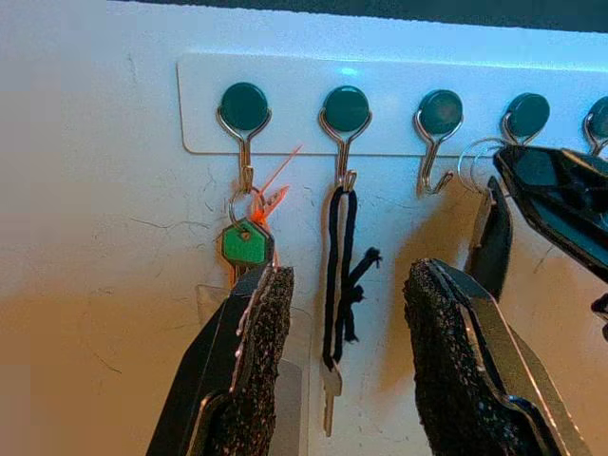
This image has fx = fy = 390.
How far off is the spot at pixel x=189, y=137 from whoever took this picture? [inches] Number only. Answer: 4.9
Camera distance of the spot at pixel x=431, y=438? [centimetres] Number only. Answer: 8.3
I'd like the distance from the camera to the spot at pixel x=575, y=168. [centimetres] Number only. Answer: 11.0
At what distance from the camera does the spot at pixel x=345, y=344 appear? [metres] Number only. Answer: 0.159
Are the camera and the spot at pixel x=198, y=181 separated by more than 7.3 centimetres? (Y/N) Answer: Y
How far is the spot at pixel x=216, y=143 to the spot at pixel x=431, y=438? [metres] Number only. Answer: 0.101
